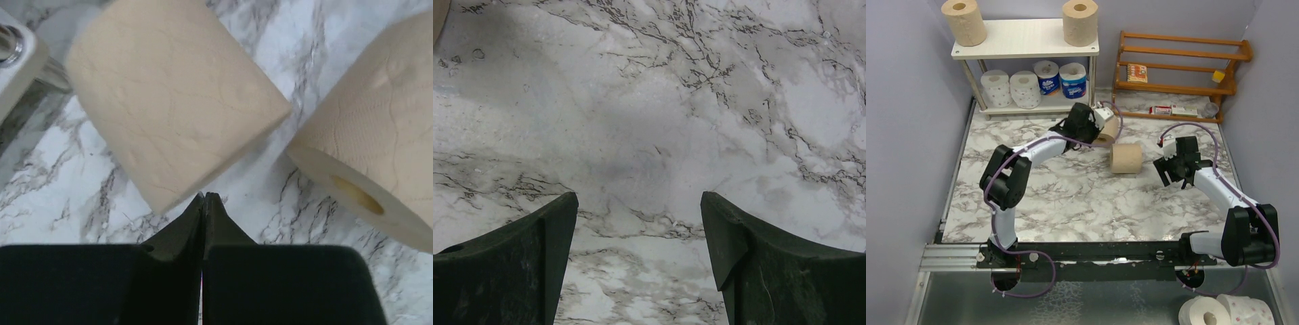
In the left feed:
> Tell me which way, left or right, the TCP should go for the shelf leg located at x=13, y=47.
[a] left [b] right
a
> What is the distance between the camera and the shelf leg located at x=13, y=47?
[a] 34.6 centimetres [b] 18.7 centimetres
b
